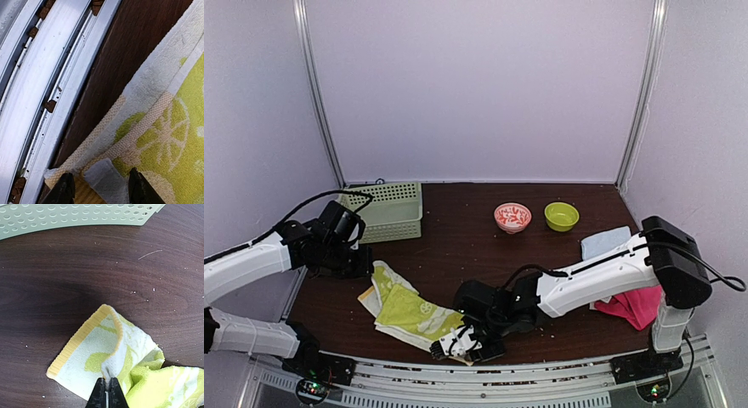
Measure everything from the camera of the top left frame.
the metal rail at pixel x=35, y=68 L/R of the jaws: Left
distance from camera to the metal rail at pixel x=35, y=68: 10.2 cm
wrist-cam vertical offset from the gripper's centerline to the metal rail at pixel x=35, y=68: 5.7 cm up
